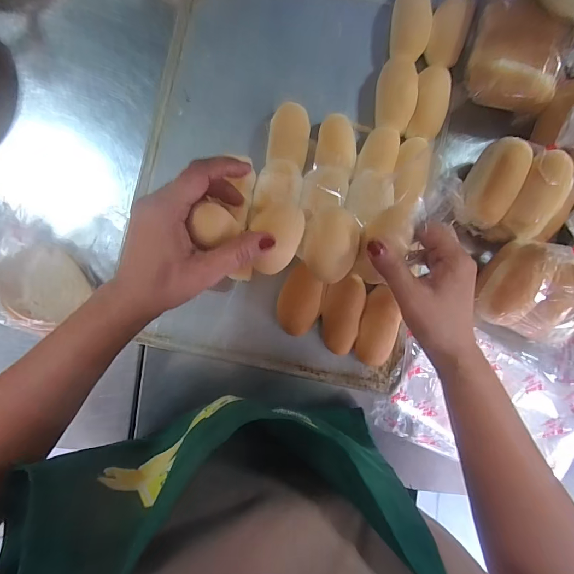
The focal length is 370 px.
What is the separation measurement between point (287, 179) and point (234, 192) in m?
0.055

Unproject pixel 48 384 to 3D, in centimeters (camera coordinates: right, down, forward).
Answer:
(-16.4, 6.7, 25.5)

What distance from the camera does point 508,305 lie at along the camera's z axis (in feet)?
1.211

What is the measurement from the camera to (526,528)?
0.264 meters

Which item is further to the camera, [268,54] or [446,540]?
[268,54]

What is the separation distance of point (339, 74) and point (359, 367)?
33.9 centimetres

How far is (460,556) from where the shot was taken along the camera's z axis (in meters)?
0.220

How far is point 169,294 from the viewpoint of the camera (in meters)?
0.269

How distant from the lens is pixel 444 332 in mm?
291

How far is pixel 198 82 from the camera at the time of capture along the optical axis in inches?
16.49

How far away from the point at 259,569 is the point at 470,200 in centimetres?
37.6

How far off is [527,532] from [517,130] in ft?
1.383

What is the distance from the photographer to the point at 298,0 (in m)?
0.423

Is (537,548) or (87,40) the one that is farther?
(87,40)

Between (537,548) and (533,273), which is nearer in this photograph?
(537,548)

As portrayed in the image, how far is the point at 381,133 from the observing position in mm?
411

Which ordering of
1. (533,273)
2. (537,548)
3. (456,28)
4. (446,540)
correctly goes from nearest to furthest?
1. (446,540)
2. (537,548)
3. (533,273)
4. (456,28)

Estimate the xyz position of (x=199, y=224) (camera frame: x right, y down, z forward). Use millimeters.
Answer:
(-63, -45, 268)

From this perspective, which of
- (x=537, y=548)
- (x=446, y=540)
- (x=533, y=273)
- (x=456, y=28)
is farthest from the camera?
(x=456, y=28)

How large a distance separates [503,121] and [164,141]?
0.402 m

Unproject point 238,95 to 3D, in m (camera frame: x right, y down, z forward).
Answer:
(-0.055, -0.217, 0.420)

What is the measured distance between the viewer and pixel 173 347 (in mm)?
410

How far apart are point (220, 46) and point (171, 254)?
0.296 metres
